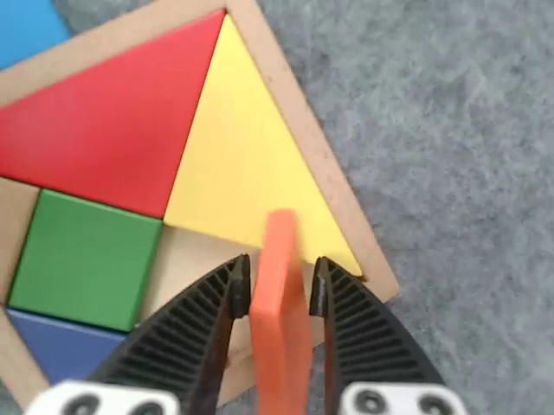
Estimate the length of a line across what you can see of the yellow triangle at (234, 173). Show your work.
True span ≈ 4.6 cm
Endpoints: (166, 209), (295, 143)
Span in the image = √((295 - 166)² + (209 - 143)²) = 145 px
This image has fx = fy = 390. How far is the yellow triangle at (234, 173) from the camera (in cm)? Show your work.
Distance = focal length × true span / span in the image = 390 × 4.6 / 145 = 12.4 cm
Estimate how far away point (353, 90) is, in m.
0.142
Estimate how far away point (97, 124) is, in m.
0.116
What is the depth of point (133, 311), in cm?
12.0
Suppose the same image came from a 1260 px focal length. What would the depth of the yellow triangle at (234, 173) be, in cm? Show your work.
Distance = focal length × true span / span in the image = 1260 × 4.6 / 145 = 40.0 cm
